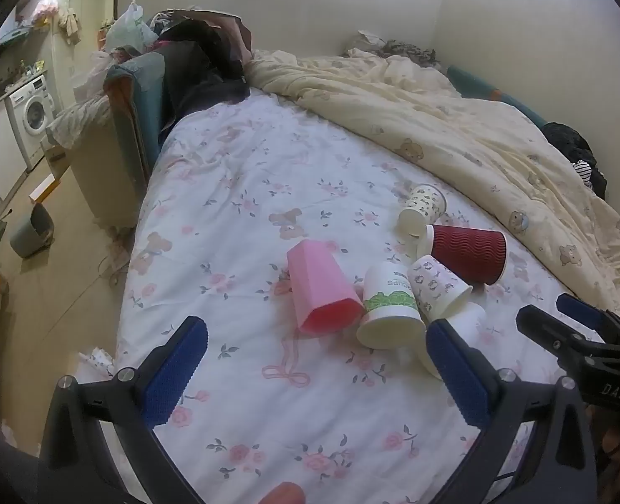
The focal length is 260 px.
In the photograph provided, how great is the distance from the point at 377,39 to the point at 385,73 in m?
0.487

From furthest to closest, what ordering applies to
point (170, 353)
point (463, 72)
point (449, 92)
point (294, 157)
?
point (463, 72) → point (449, 92) → point (294, 157) → point (170, 353)

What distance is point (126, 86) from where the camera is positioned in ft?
0.951

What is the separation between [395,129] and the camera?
1.713 ft

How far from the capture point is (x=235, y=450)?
0.170 meters

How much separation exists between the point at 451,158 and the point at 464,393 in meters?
0.538

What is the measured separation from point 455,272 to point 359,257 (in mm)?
144

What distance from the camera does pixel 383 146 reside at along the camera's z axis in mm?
563

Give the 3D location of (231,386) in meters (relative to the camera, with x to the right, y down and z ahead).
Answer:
(-0.076, 0.131, 0.216)

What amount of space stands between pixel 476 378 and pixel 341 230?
32.8cm

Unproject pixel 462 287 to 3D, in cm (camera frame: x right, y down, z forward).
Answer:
(17.3, 4.1, 25.4)

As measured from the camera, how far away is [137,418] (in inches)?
1.85

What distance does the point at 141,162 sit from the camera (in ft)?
1.363

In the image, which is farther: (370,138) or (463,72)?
(463,72)

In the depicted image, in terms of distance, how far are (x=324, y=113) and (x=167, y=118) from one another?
16.04 inches

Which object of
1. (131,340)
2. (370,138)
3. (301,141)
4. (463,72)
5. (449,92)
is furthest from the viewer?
(463,72)

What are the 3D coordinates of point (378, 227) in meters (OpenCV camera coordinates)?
(0.109, -0.038, 0.399)

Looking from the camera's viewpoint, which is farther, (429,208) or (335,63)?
(335,63)

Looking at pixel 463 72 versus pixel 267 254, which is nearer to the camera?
pixel 267 254

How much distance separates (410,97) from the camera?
712 millimetres

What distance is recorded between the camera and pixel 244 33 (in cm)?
83.8

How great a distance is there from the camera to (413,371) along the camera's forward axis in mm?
254

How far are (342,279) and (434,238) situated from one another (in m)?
0.162
